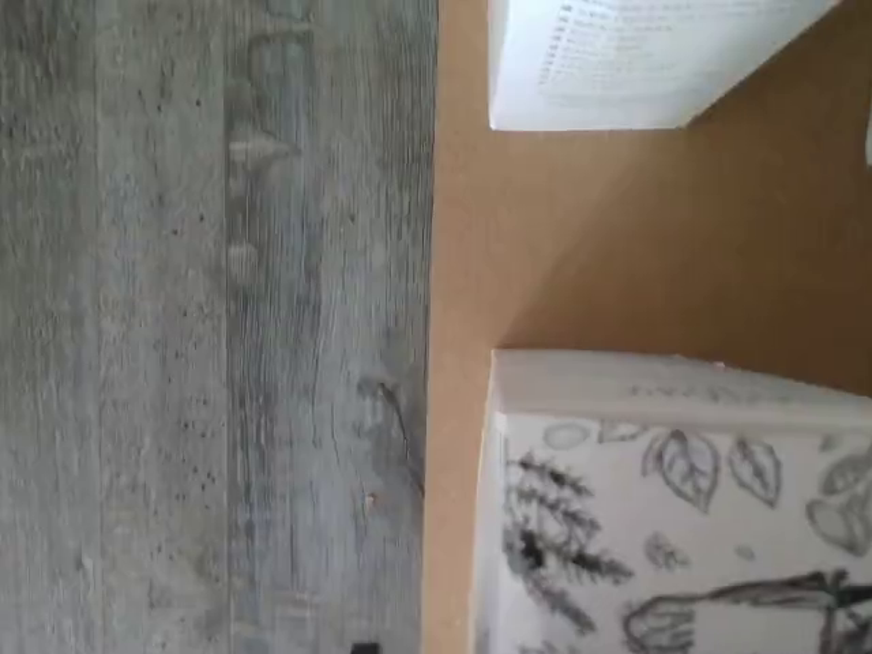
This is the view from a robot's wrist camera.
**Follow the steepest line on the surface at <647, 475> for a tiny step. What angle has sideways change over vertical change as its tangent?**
approx. 80°

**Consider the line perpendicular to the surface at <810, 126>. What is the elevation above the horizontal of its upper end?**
approx. 86°

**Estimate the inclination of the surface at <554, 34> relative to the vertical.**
approx. 1°

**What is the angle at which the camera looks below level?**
approx. 87°

